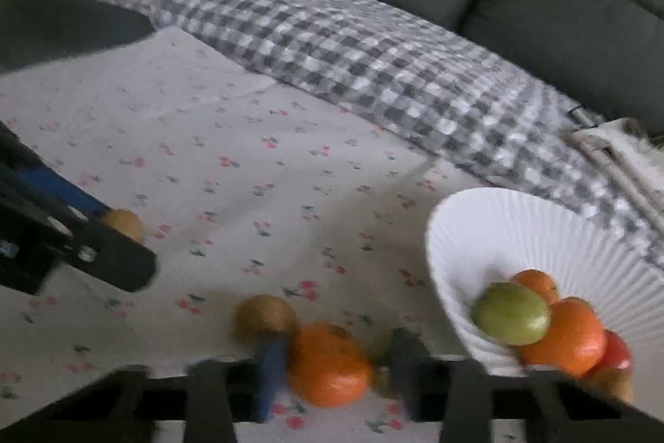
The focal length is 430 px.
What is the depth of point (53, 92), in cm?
31.4
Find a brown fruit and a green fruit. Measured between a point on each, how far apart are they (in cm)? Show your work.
Brown fruit: at (259, 313), depth ≈ 17.4 cm
Green fruit: at (509, 313), depth ≈ 17.6 cm
Offset across the image ≈ 10.7 cm
Depth offset = 17.6 − 17.4 = 0.2 cm
Total distance = √(offset across the image² + depth offset²) = √(10.7² + 0.2²) = 10.7 cm
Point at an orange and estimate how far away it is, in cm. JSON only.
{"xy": [573, 344], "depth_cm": 17.4}
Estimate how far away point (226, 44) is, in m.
0.462
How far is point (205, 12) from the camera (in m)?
0.480
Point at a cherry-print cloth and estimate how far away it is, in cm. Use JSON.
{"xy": [259, 188], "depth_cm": 28.0}
